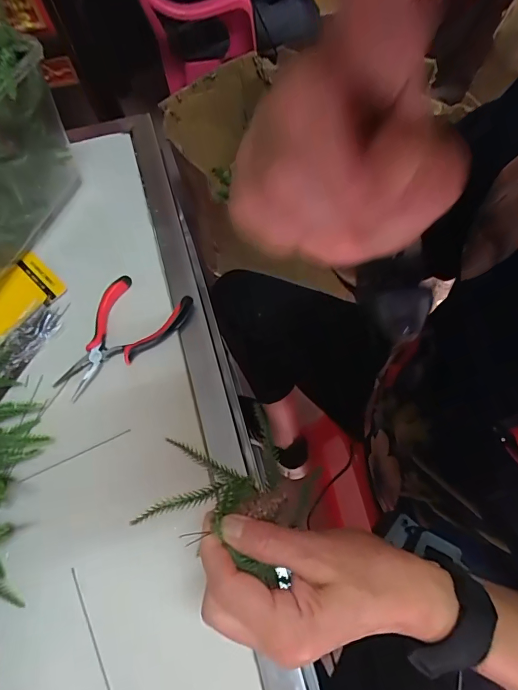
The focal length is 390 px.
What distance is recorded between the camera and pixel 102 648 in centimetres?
29.2

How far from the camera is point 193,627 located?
297 mm

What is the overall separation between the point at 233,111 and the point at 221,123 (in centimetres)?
4.8

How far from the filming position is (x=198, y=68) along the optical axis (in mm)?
1309

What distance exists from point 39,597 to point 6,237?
32.9 centimetres

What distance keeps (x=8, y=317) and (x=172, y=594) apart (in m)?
0.312

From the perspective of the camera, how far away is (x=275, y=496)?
0.252 metres

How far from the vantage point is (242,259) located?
3.315 ft

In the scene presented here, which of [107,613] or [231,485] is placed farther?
[107,613]

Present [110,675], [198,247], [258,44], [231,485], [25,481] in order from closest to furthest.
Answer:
[231,485] → [110,675] → [25,481] → [198,247] → [258,44]

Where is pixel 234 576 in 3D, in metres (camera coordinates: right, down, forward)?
(-0.013, 0.125, 0.212)

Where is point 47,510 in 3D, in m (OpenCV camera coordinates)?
(-0.176, 0.138, 0.334)

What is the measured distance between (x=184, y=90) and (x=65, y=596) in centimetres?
106.4

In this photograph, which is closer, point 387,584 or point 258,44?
point 387,584

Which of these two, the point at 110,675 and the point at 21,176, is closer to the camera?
the point at 110,675

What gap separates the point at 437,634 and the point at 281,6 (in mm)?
1545

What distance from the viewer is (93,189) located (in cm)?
48.8

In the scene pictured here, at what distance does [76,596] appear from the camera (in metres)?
0.306

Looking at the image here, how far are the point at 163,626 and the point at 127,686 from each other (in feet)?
0.135

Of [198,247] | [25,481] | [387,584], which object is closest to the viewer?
[387,584]

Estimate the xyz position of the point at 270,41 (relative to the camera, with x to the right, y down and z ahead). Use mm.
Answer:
(38, -928, 1211)

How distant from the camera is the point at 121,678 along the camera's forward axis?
0.284 m

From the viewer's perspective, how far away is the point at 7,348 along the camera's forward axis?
38.6cm
